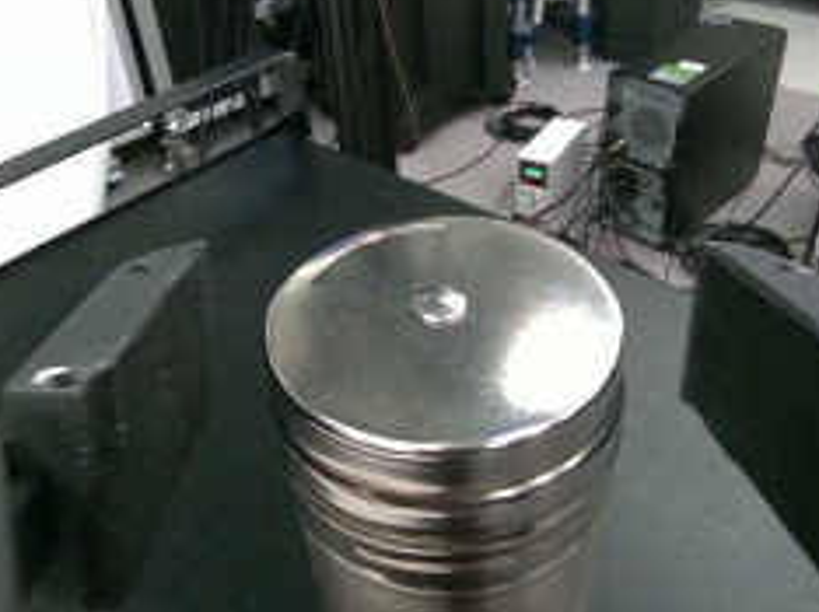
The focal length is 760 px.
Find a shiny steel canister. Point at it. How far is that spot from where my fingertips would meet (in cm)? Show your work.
Where the fingertips would meet: at (441, 293), depth ≈ 11.2 cm
Shiny steel canister: at (446, 326), depth ≈ 8.4 cm
Ahead = object depth - fingertip depth = 8.4 - 11.2 = -2.8 cm
Right of the fingertips ≈ -0.2 cm
Down from the fingertips ≈ 0.2 cm
Distance = √(ahead² + right² + down²) = √((-2.8)² + (-0.2)² + 0.2²) = 2.8 cm
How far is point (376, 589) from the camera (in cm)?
7.8
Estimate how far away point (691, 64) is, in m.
1.44
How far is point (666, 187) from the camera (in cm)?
146.8
